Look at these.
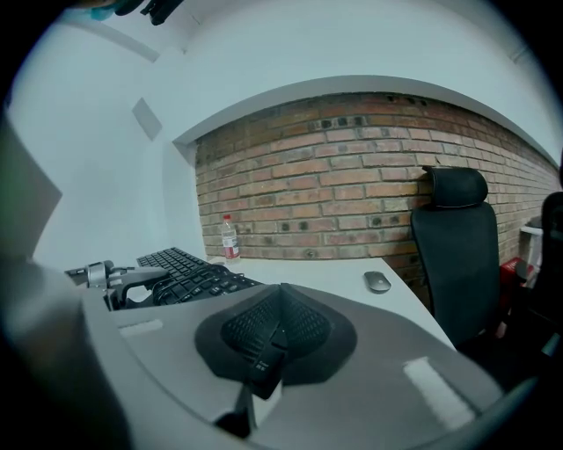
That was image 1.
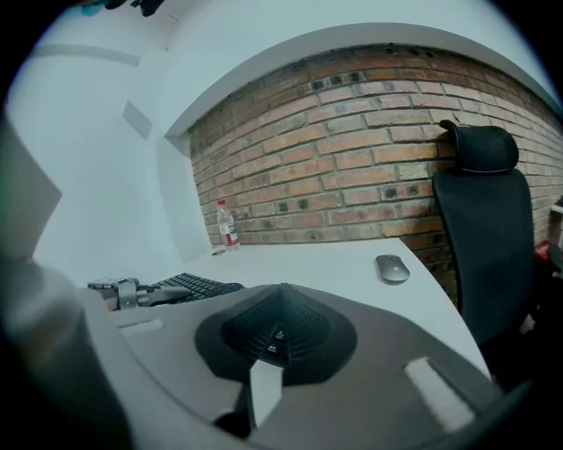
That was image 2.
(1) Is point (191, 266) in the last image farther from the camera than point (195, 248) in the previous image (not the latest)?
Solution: No.
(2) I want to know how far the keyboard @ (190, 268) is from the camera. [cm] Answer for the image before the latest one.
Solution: Around 23.7cm.
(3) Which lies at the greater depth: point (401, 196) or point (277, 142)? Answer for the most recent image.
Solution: Point (277, 142).
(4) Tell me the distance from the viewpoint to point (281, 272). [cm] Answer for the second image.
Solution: Around 36.2cm.
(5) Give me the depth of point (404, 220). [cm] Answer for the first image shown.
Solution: Around 43.6cm.
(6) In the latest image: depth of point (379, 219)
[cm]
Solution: Around 38.9cm.
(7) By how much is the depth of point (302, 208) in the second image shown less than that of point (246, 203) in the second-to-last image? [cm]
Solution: 13.8cm.
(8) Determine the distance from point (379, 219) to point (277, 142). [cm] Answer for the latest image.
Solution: Around 46.1cm.
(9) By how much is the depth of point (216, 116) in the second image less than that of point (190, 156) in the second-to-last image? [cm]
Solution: 13.5cm.
